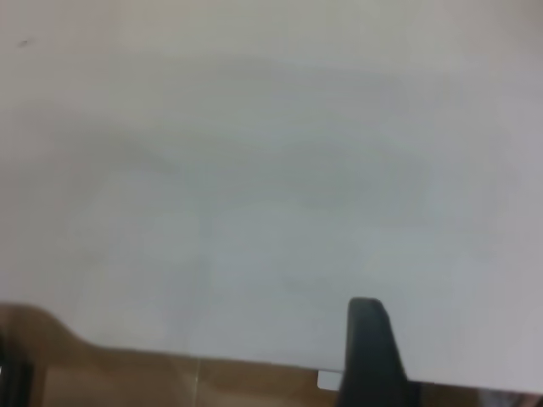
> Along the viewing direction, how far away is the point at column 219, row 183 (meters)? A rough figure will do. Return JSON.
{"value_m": 0.44}
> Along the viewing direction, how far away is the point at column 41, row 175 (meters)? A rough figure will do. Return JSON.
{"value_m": 0.44}
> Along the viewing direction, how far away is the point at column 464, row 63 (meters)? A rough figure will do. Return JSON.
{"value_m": 0.48}
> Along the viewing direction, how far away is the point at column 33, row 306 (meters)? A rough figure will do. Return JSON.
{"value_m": 0.40}
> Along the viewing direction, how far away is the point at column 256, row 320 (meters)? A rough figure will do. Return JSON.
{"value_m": 0.40}
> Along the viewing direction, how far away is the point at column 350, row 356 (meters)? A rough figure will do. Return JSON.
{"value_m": 0.10}
